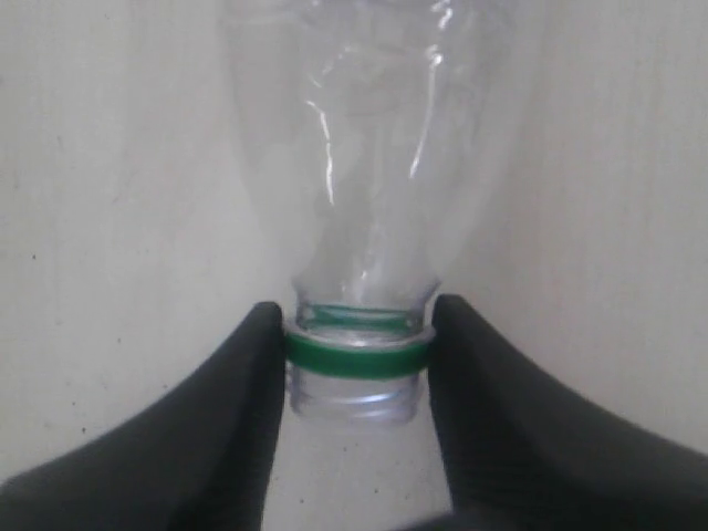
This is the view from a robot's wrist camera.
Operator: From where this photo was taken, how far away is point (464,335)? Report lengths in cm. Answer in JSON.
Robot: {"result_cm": 10.5}
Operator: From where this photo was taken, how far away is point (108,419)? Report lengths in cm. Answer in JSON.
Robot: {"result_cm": 17.8}
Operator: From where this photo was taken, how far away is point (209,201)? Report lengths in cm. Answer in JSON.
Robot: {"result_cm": 16.9}
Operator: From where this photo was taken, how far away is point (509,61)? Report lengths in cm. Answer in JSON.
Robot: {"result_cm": 14.6}
